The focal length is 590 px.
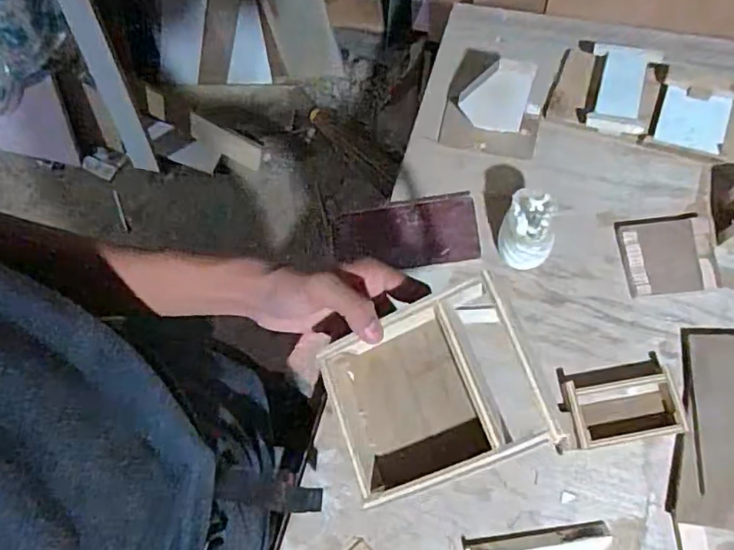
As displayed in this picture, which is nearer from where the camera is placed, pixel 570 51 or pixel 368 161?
pixel 570 51

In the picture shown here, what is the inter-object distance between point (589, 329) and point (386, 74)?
1.23 metres

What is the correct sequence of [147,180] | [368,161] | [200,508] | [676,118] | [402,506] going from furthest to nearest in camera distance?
[147,180]
[368,161]
[676,118]
[402,506]
[200,508]

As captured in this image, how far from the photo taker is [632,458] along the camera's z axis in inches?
26.62

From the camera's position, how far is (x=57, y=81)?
5.675 ft

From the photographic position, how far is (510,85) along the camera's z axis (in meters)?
0.72

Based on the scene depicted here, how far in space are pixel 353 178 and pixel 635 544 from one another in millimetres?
1213

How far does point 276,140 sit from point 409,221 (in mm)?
1082

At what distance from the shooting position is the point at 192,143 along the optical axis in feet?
5.79

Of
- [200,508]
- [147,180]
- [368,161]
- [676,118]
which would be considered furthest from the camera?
[147,180]

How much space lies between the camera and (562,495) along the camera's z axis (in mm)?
676

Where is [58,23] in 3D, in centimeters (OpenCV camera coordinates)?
(-82.4, -67.3, 159.0)

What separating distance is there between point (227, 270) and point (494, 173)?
473 mm

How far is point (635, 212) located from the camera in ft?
2.52

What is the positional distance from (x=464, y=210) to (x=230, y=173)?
1.13 m

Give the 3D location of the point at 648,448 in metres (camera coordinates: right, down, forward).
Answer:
(0.319, 0.196, 0.674)

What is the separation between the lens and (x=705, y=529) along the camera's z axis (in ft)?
2.09

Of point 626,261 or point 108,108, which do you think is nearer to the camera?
point 626,261

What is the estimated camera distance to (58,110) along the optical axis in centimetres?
180.1

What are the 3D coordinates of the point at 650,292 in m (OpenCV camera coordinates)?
(0.343, 0.021, 0.719)

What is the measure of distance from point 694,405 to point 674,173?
29.4cm

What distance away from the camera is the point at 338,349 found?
17.14 inches

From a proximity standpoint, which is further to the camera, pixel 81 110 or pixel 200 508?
pixel 81 110
